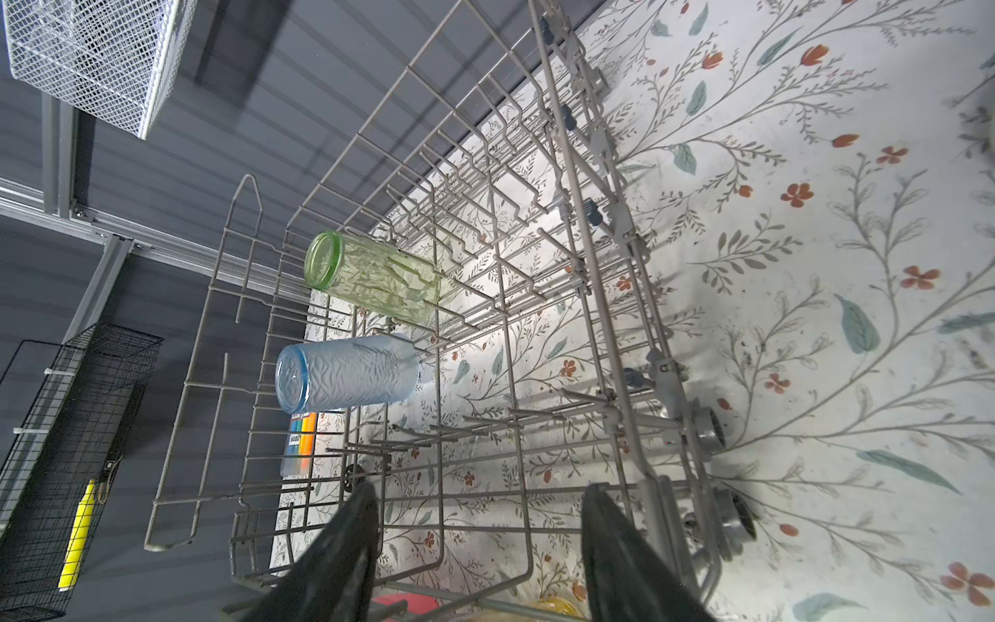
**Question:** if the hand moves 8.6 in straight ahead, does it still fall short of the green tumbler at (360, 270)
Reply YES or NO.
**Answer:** YES

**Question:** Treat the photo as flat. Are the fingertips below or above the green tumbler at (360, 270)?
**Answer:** Below

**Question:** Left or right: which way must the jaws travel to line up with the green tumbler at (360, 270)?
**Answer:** Left

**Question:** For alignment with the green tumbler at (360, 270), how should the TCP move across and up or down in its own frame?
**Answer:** 4.7 in left, 1.9 in down

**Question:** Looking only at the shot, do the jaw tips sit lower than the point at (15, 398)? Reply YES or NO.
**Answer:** YES

